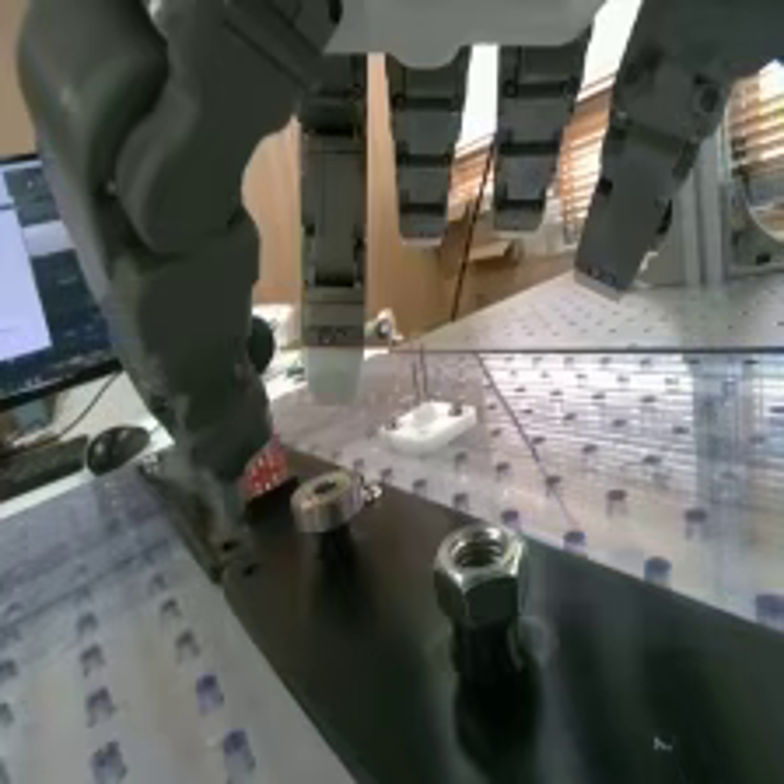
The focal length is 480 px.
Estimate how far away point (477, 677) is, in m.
0.10
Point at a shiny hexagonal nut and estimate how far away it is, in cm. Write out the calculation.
Location: (481, 568)
Endpoints: (435, 577), (526, 577)
Apparent size = 526 - 435 = 91 px
True size ~ 1.9 cm
Depth = focal length * true size / apparent size = 480 * 1.9 / 91 = 10.0 cm
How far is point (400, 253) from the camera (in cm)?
323.1
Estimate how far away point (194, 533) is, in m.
0.20
